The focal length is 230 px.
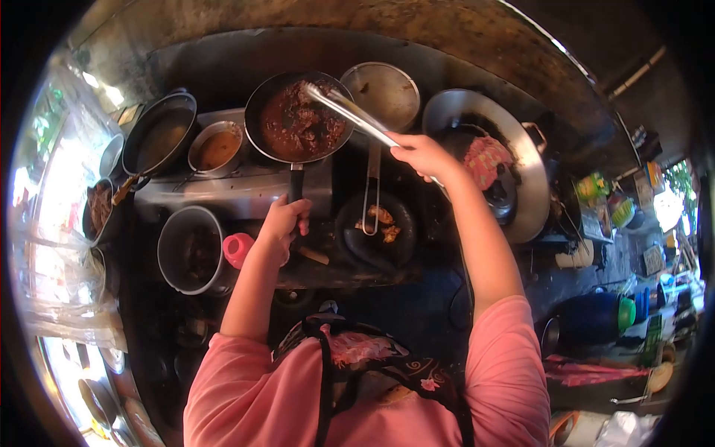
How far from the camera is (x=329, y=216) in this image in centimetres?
66.3

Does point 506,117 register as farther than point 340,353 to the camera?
Yes

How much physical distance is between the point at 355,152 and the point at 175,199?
0.579m

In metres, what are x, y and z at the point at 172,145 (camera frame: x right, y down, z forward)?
(-0.581, -0.251, 0.478)

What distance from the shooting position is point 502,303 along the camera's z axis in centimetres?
27.4

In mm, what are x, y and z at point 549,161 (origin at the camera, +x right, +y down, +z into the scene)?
(976, -355, 880)

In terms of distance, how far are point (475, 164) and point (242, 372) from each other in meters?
0.733

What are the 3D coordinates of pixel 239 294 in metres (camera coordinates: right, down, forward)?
(-0.199, 0.105, 0.316)

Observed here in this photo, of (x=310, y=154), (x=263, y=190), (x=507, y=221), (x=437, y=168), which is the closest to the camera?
(x=437, y=168)

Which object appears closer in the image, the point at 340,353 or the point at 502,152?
the point at 340,353

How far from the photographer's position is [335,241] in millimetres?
658

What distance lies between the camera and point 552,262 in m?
1.622

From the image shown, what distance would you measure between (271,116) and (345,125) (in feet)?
0.577

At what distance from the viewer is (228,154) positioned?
512 mm

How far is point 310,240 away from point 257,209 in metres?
0.180

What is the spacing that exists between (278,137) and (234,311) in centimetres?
37.1

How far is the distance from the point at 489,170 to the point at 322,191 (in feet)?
1.581

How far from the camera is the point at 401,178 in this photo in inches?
30.59

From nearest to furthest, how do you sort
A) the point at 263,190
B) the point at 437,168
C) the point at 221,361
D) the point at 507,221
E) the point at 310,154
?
the point at 221,361
the point at 437,168
the point at 310,154
the point at 263,190
the point at 507,221

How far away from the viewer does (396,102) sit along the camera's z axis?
0.613m

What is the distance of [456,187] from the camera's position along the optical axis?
0.310 m

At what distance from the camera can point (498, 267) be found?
0.288 meters
